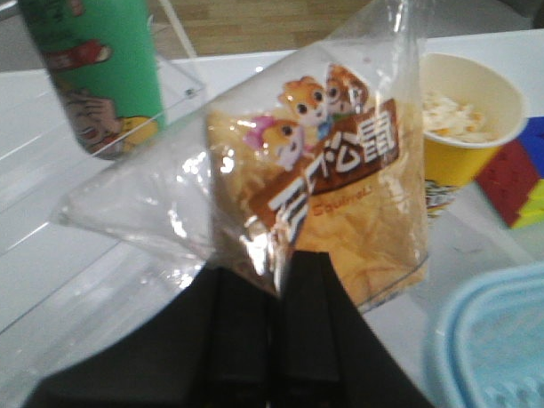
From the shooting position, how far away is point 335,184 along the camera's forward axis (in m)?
0.134

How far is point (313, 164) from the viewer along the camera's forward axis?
127 millimetres

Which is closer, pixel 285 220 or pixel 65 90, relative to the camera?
pixel 285 220

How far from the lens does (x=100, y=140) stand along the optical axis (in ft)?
0.948

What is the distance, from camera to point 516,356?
408mm

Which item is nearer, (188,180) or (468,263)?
(188,180)

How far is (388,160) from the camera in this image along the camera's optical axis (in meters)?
0.139

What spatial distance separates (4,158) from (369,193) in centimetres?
56.8

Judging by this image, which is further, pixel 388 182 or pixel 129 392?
pixel 388 182

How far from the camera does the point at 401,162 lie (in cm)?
14.2

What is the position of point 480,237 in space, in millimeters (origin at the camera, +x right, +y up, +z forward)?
(239, -38, 507)

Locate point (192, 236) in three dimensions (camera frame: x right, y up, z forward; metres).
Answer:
(-0.021, -0.009, 0.117)

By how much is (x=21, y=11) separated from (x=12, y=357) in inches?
13.00

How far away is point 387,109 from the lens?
138 mm

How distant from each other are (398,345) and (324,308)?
0.381m

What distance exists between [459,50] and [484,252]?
1.260ft

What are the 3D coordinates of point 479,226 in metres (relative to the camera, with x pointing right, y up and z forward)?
(0.243, -0.026, 0.515)

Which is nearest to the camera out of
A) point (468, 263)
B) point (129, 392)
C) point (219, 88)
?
point (129, 392)

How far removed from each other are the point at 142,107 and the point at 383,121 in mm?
192

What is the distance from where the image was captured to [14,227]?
1.652ft

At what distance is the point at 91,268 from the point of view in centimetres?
47.3

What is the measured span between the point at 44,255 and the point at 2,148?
0.190 meters

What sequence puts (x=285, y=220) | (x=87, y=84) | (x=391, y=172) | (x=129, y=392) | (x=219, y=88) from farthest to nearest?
(x=219, y=88) → (x=87, y=84) → (x=391, y=172) → (x=285, y=220) → (x=129, y=392)
